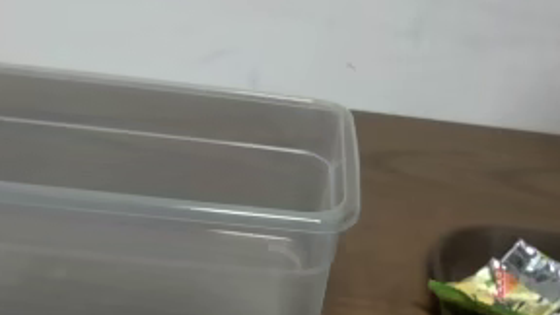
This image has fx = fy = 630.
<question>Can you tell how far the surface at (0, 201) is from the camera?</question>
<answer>Roughly 10.3 inches.</answer>
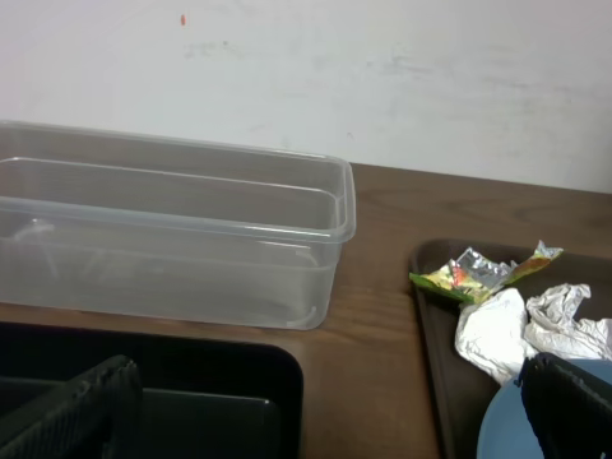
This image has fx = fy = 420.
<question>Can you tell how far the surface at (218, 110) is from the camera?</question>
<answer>Roughly 23.0 inches.</answer>
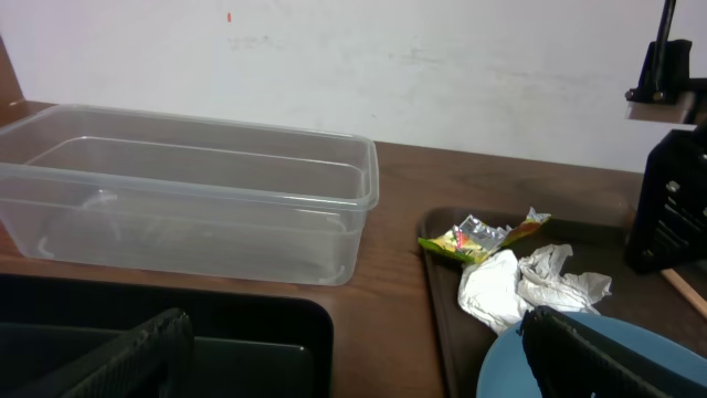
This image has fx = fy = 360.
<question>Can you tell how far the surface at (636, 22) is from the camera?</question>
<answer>Roughly 20.0 inches.</answer>
